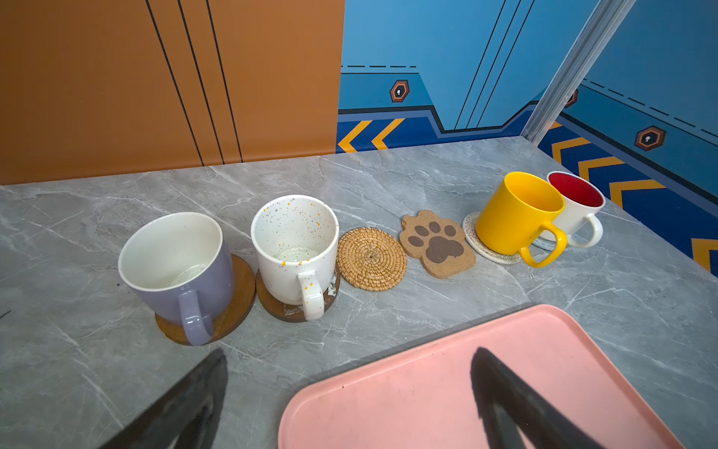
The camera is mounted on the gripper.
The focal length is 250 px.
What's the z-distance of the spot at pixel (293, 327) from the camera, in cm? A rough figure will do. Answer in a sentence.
The spot at pixel (293, 327) lies at roughly 30 cm from the camera.

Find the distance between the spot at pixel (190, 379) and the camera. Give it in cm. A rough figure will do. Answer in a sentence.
The estimated depth of the spot at pixel (190, 379) from the camera is 8 cm.

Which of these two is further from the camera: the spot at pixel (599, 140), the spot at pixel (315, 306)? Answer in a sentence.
Between the spot at pixel (599, 140) and the spot at pixel (315, 306), the greater distance from the camera belongs to the spot at pixel (599, 140).

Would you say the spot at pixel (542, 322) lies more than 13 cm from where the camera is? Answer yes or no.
Yes

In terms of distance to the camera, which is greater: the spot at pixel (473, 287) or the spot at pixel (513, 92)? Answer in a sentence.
In this photo, of the spot at pixel (473, 287) and the spot at pixel (513, 92), the more distant one is the spot at pixel (513, 92).

